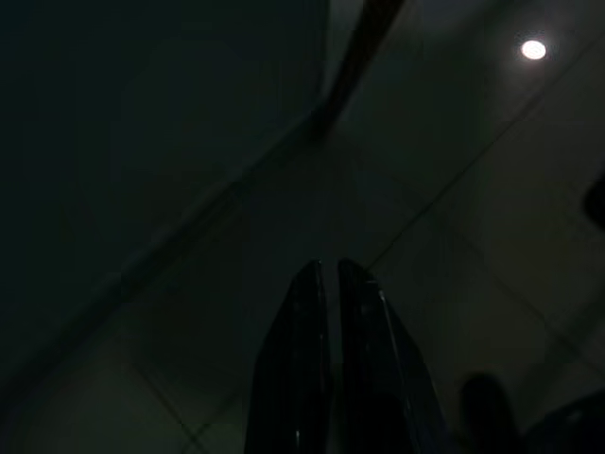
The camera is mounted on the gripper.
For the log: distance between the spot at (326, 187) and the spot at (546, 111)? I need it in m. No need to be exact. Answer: Straight line: 0.54 meters.
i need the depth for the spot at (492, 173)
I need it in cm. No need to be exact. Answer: It's 81 centimeters away.
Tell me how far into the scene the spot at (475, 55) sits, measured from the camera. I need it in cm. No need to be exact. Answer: Maybe 88 centimeters.
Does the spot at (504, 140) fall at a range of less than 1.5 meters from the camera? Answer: yes
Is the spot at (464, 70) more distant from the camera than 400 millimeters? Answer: yes
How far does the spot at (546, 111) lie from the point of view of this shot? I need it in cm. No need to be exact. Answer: The depth is 85 centimeters.
